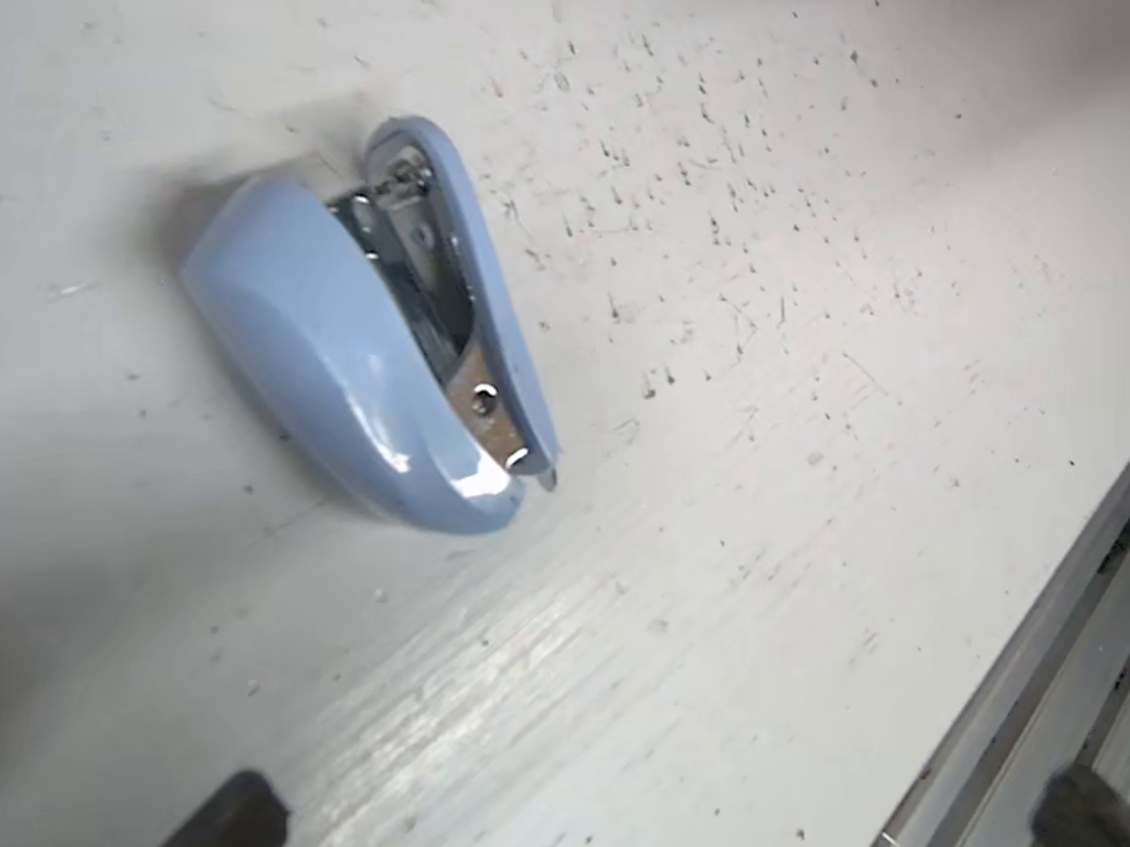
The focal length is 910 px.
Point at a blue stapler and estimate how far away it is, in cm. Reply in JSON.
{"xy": [352, 293], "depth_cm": 12.8}
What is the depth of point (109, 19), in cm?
13.8
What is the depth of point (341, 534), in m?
0.15
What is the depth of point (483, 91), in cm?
17.9
